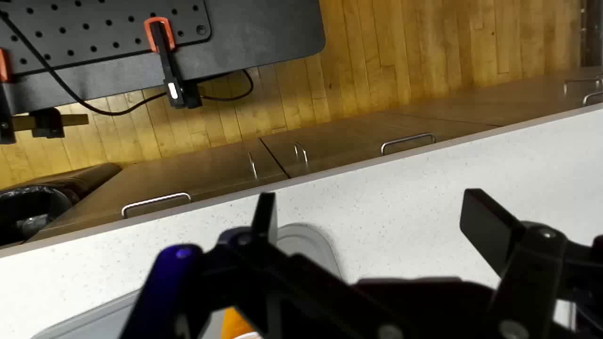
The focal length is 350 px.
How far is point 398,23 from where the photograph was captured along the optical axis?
4.547 feet

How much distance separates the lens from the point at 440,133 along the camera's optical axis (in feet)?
2.217

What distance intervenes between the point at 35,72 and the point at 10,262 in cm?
21.7

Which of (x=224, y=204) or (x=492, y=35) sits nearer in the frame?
(x=224, y=204)

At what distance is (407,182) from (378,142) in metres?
0.256

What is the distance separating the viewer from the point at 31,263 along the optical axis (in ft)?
1.296

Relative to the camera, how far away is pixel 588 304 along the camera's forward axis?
0.113 metres

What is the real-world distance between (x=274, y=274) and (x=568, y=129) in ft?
1.988

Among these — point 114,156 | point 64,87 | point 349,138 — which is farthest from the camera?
point 114,156

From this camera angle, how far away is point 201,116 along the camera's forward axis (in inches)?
50.43

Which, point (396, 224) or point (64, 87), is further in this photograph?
point (396, 224)

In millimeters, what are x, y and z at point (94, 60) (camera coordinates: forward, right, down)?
(401, -242, -126)

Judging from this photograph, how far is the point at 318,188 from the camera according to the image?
0.457m

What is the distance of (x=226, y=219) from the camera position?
0.437 m

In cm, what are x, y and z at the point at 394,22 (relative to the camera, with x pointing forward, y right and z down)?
(138.2, 36.3, -58.8)

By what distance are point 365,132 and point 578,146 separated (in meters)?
0.442

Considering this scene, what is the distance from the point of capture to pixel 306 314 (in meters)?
0.082
